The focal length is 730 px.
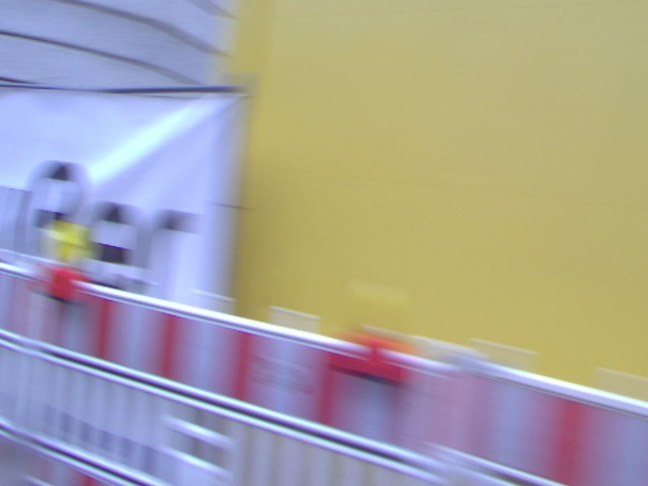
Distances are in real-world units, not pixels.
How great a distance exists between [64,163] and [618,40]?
262 centimetres

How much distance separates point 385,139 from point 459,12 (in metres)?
0.56

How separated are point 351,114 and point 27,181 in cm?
181

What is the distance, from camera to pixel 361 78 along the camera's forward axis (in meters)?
3.03

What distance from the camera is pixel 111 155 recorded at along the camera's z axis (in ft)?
11.6

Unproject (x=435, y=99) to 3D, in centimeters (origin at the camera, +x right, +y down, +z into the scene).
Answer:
(43, -54, 280)

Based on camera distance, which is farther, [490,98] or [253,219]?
[253,219]

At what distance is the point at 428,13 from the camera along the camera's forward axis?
2.86 m

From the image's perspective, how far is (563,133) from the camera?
2455 millimetres

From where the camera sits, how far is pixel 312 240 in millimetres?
3151

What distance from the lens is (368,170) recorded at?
2.98 meters

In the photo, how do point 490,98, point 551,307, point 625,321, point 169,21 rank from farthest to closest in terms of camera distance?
point 169,21
point 490,98
point 551,307
point 625,321

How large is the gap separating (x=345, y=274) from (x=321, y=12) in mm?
1109

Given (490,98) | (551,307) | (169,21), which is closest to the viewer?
(551,307)

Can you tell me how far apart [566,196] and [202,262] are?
157 centimetres

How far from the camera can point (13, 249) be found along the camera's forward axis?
12.9 feet

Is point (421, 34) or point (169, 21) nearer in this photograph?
point (421, 34)

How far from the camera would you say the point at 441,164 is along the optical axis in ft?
9.11

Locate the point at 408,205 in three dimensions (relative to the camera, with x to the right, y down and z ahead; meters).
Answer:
(0.34, -0.14, 2.85)

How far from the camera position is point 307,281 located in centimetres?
314

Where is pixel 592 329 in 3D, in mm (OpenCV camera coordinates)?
(890, 277, 2337)

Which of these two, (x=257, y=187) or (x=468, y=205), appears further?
(x=257, y=187)

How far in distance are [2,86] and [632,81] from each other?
10.6 ft
